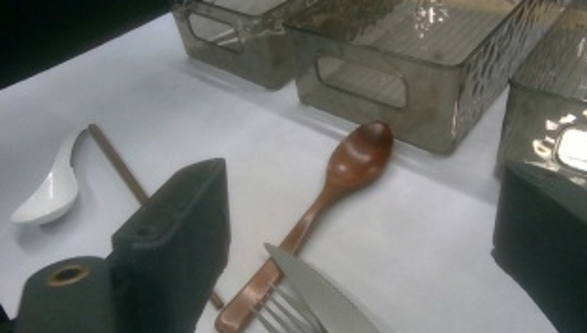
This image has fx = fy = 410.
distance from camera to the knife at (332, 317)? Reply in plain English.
From where the picture was taken, the knife at (332, 317) is about 214 millimetres away.
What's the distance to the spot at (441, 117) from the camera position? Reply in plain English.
The camera is separated from the spot at (441, 117) by 272 millimetres.
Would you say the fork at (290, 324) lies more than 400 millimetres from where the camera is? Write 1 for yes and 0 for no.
0
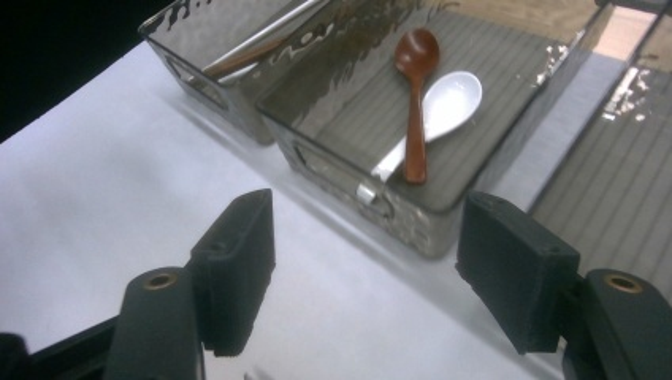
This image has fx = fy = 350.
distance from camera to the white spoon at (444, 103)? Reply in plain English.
From where the picture was taken, the white spoon at (444, 103) is about 278 millimetres away.
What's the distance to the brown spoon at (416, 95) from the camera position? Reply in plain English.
The camera is separated from the brown spoon at (416, 95) by 286 millimetres.
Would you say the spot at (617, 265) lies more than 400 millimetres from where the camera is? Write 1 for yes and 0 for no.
0
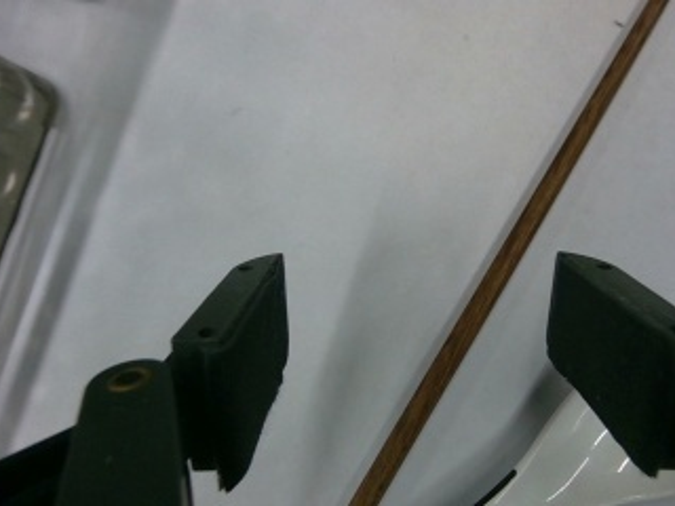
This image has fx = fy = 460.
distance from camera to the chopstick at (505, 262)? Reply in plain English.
From where the picture was taken, the chopstick at (505, 262) is about 138 millimetres away.
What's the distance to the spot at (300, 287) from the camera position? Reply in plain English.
The camera is separated from the spot at (300, 287) by 149 millimetres.
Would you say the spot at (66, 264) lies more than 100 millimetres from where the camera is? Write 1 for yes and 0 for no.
1
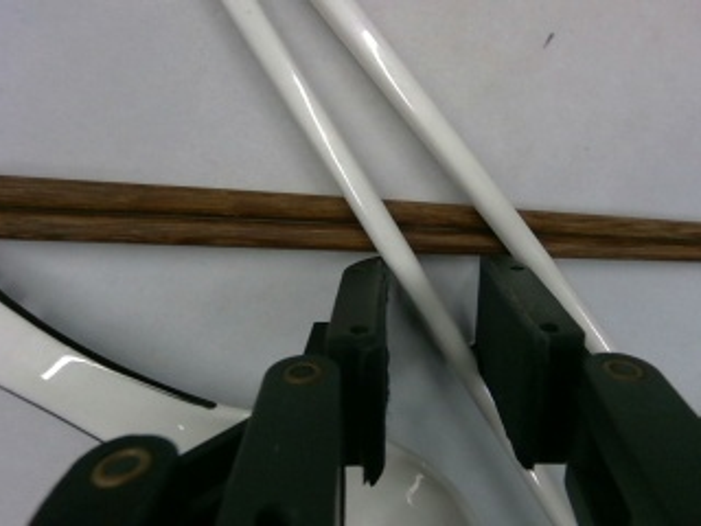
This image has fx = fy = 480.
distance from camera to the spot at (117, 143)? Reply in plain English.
From where the picture was taken, the spot at (117, 143) is about 109 millimetres away.
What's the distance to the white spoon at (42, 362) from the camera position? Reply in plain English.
The camera is separated from the white spoon at (42, 362) by 104 millimetres.
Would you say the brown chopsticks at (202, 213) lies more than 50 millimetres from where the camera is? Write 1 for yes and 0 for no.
1
